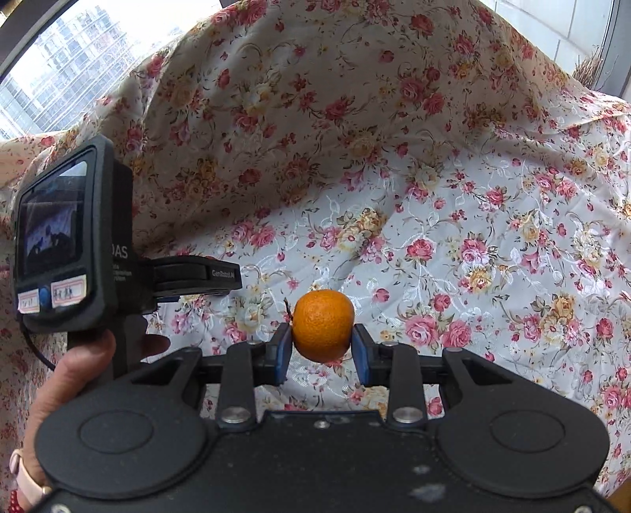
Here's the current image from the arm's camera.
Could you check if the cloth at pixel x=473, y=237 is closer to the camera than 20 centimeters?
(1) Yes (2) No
(2)
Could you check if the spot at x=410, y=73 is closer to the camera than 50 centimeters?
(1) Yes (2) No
(1)
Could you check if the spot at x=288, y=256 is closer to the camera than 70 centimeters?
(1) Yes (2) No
(1)
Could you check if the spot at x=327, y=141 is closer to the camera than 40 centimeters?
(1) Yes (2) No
(1)
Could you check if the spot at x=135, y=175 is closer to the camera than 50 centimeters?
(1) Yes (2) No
(1)
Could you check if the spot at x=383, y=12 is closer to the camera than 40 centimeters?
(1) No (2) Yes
(2)
